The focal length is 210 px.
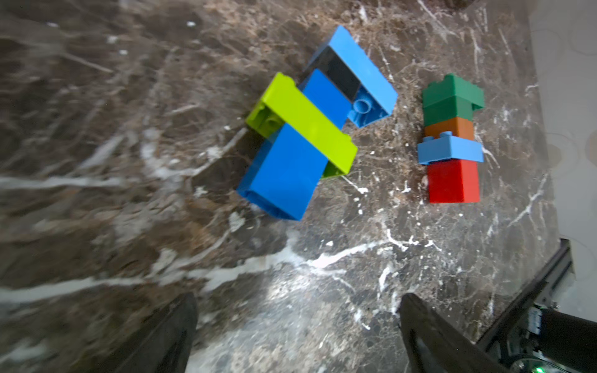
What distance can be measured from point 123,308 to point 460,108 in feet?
0.953

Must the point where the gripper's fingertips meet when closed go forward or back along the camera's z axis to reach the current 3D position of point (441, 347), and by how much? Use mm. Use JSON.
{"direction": "back", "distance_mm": 27}

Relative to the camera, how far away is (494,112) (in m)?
0.324

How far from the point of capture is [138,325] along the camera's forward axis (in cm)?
9.9

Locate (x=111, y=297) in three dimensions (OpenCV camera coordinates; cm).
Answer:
(-8.4, 4.7, 9.5)

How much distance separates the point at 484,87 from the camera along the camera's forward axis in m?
0.313

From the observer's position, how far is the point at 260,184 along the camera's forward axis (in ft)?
0.331

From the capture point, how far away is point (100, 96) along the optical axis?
0.098 meters

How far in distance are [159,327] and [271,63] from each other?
0.147m

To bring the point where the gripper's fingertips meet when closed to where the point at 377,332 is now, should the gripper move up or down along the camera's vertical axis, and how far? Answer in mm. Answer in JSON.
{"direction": "down", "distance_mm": 63}

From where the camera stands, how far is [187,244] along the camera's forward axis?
111 millimetres

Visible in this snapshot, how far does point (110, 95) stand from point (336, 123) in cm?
11.7

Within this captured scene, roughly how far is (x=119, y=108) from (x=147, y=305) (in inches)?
3.58

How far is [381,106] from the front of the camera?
0.480 feet

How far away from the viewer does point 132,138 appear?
0.103 m

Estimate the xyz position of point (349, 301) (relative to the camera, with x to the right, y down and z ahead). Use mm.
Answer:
(42, 83, 161)

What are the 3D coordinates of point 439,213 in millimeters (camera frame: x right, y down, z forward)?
(158, 27, 230)

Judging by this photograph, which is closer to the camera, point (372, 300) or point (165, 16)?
point (165, 16)

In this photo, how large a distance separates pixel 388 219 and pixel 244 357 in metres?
0.147

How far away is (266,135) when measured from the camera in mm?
131

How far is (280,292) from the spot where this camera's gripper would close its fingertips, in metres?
0.043

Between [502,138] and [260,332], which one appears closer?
[260,332]

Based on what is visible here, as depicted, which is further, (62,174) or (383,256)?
(383,256)

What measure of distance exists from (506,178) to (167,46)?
46.2 cm

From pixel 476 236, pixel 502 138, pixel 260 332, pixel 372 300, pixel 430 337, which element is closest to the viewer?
pixel 430 337

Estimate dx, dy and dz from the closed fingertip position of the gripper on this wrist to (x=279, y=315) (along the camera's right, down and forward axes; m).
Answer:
(-0.010, 0.027, 0.038)

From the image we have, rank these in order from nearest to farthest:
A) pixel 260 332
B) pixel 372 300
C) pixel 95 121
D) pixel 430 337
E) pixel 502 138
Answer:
pixel 430 337 < pixel 95 121 < pixel 260 332 < pixel 372 300 < pixel 502 138
